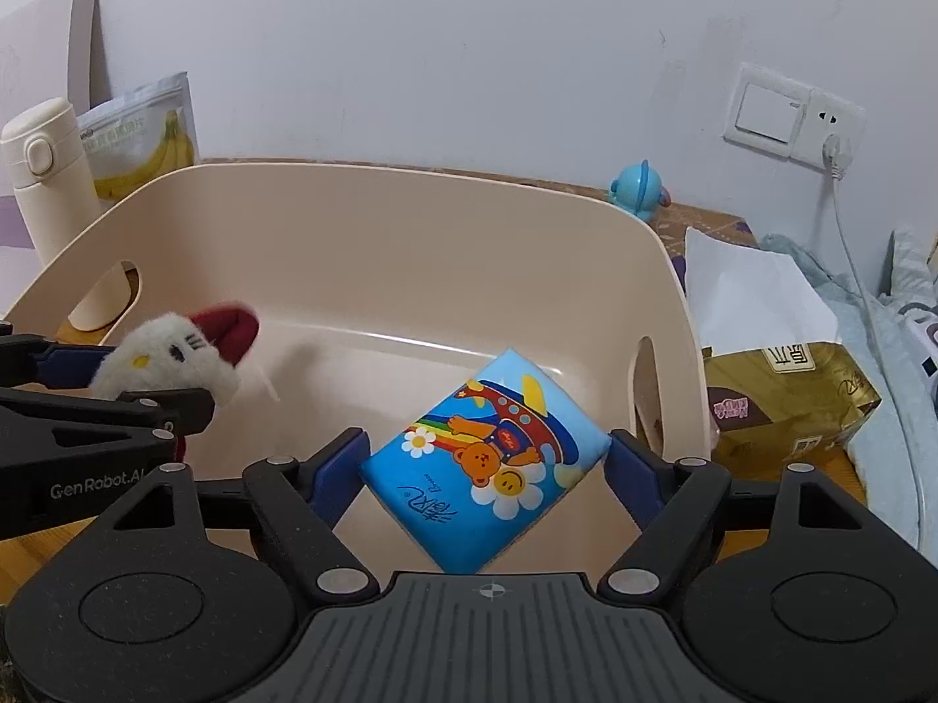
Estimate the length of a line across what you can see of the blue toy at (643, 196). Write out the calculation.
Real size ≈ 4.9 cm
Edges: (619, 172), (657, 210)
Apparent size = sqrt((657 - 619)^2 + (210 - 172)^2) = 54 px
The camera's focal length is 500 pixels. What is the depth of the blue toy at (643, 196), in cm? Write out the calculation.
Depth = focal length * real size / apparent size = 500 * 4.9 / 54 = 45.4 cm
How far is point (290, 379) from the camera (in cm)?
29.1
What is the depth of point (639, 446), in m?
0.121
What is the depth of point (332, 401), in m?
0.282
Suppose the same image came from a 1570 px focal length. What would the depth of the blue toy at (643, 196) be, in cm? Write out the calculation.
Depth = focal length * real size / apparent size = 1570 * 4.9 / 54 = 142.5 cm
